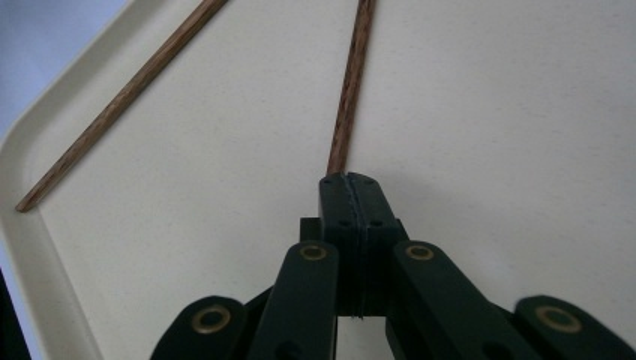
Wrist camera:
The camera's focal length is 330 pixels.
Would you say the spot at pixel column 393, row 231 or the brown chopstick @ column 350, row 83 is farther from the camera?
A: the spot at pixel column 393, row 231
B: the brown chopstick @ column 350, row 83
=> B
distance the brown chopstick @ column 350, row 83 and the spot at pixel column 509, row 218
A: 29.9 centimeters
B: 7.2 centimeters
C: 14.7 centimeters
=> B
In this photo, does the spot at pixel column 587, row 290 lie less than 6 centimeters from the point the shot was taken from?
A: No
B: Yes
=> A
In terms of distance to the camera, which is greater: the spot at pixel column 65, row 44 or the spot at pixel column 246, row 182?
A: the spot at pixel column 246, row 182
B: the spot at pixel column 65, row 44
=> B
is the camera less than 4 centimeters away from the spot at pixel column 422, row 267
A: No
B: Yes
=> A
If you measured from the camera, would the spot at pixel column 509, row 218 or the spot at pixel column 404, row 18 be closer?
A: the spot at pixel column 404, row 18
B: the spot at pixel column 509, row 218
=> B
